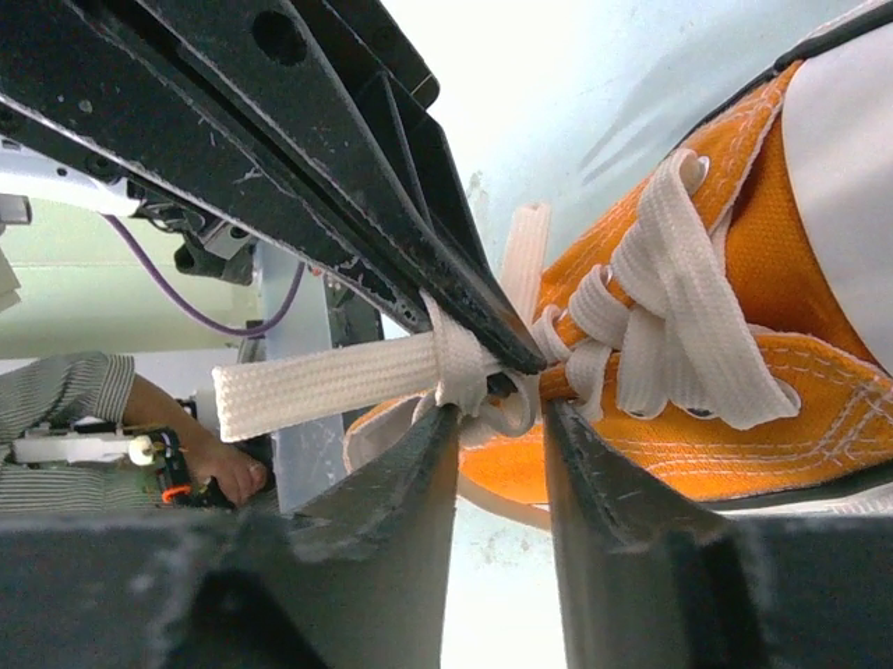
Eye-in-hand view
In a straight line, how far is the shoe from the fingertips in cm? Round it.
7 cm

